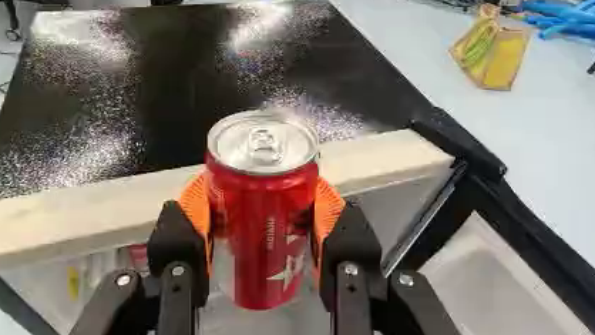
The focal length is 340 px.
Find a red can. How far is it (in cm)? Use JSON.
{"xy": [264, 223], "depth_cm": 17.0}
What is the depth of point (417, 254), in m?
0.429
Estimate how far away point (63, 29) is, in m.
0.459
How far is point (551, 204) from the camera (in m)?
1.365
